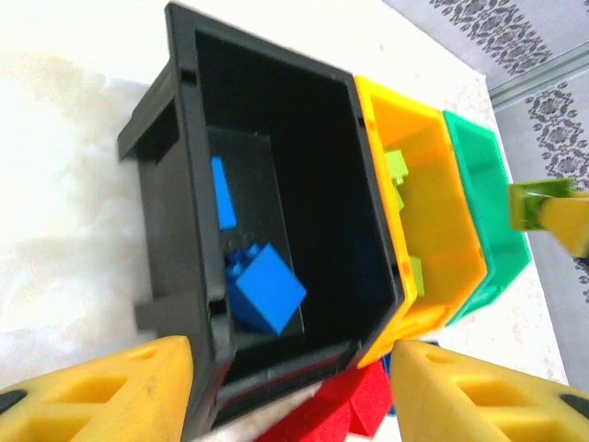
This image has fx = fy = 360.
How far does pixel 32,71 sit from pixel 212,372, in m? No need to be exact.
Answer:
0.17 m
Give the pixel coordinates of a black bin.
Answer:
184,138
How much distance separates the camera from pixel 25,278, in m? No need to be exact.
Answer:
0.16 m
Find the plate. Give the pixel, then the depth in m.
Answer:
I can't see the plate here.
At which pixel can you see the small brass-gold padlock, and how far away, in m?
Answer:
I don't see any small brass-gold padlock in this image.
